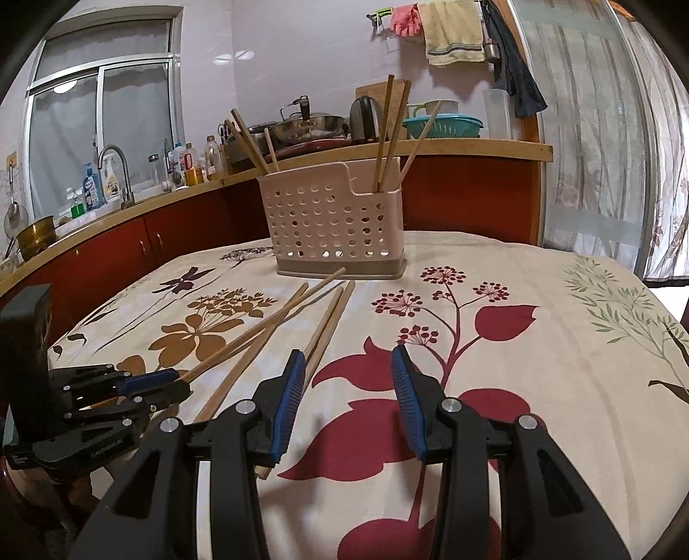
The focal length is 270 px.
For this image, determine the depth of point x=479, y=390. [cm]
around 15.4 cm

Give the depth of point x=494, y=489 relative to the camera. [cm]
around 9.0 cm

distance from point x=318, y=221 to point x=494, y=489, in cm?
around 31.5 cm

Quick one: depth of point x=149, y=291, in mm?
around 413 mm

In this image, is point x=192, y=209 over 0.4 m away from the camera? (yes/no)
yes

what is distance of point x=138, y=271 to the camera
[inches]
around 28.2 in

